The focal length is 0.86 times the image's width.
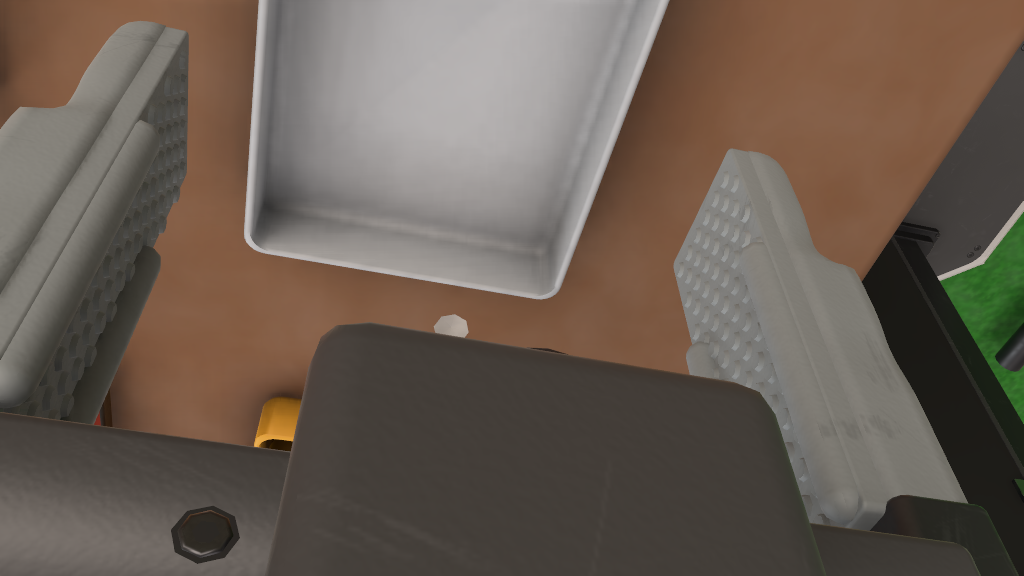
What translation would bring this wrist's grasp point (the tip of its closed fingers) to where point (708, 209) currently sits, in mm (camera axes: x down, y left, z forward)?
(8, -45, 3)

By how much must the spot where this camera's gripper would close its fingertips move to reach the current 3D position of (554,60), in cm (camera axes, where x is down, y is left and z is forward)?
(-5.7, -2.5, 15.3)

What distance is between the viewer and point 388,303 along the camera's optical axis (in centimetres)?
38.7

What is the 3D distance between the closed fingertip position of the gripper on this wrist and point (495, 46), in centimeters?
16.1

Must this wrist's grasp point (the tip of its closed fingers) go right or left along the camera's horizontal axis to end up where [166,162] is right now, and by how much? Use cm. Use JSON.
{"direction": "left", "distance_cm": 4.4}

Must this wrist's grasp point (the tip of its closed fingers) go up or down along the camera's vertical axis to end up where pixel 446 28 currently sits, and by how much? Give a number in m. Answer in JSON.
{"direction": "up", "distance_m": 0.065}

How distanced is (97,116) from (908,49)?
284 mm

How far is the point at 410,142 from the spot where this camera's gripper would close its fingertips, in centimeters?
17.8

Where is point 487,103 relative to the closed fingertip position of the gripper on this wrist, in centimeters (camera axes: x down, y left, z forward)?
(-4.4, -0.1, 16.3)

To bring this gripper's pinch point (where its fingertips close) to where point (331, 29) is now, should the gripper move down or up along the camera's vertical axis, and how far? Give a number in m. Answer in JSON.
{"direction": "up", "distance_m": 0.065}

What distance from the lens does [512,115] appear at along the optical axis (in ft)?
1.061

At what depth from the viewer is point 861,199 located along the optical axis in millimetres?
356

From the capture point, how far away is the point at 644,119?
0.329 meters

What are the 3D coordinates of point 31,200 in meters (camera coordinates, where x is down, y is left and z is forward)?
(-0.010, 0.055, 0.101)

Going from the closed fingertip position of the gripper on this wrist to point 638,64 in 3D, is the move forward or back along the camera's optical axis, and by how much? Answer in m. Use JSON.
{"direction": "forward", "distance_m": 0.125}

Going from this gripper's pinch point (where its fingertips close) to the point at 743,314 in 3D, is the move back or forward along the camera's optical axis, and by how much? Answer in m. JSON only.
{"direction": "back", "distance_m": 0.020}

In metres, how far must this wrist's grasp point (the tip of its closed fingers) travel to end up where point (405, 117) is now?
0.173

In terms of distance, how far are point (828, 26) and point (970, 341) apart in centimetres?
72.9

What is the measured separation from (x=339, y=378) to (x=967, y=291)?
1.609 meters

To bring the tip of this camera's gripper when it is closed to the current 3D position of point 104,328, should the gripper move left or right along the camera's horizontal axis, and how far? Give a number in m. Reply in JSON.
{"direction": "left", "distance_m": 0.045}
